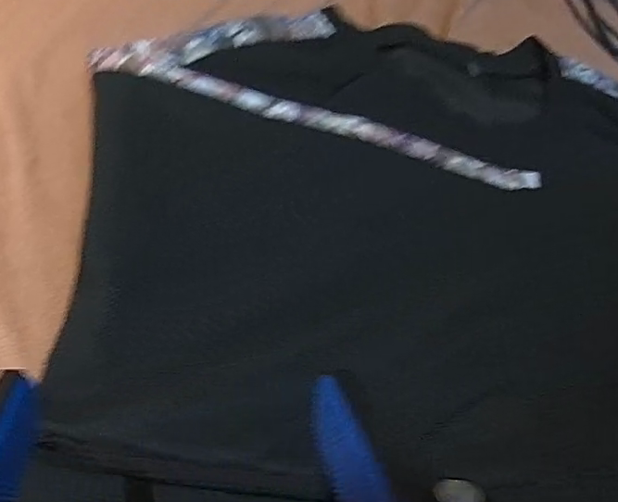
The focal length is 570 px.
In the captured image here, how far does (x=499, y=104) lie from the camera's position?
35.5 centimetres

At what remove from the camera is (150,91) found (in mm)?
267

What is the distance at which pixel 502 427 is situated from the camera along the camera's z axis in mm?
227

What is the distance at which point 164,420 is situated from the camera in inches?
7.30

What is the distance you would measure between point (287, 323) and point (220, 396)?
0.041 m

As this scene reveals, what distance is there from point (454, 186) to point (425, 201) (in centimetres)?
2.5

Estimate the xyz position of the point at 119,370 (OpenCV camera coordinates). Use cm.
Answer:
(-6.6, 4.3, 19.1)

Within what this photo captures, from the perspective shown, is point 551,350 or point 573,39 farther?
point 573,39

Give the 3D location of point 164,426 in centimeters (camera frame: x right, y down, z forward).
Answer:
(-4.7, 6.1, 18.4)

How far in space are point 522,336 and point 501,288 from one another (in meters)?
0.026

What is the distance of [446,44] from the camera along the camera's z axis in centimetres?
37.0

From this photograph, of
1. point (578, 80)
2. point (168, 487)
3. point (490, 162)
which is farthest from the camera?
point (578, 80)

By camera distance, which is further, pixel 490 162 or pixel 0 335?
pixel 490 162

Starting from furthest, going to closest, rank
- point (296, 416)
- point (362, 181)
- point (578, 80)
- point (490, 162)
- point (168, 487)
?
point (578, 80)
point (490, 162)
point (362, 181)
point (296, 416)
point (168, 487)

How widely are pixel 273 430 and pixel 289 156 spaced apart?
0.426ft

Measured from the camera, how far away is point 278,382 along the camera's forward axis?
0.207 m

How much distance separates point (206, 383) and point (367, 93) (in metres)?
0.192

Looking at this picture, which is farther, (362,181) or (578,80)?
(578,80)

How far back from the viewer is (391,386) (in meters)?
0.220

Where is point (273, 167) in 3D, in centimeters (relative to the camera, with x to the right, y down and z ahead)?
(-1.6, -3.8, 26.2)

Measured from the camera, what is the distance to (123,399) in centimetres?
18.6

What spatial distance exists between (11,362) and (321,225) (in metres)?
0.141

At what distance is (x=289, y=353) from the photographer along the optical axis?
21.5 centimetres
